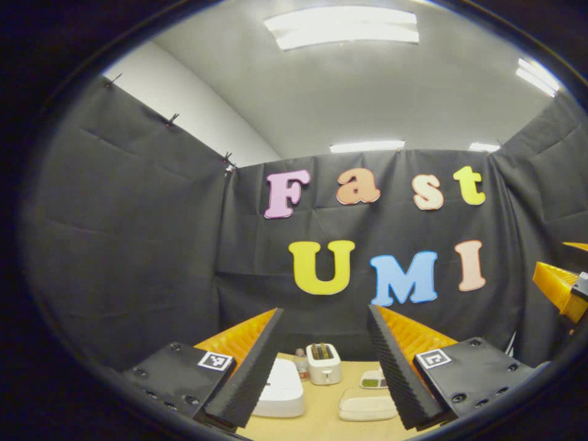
Question: Which has the larger distance to the camera, the surface at 202,163 or the surface at 445,314?
Answer: surface at 202,163

Question: the camera and the surface at 204,124 less than 3m apart?
Answer: yep

Question: The surface at 364,152 and the surface at 297,321: which one is nearer to the camera?
Answer: surface at 297,321

Question: Depth to the surface at 312,111, please. Give it in m.
Answer: 2.53

Question: Along the viewing direction, how far away is the surface at 215,211 (m)?
Answer: 1.38

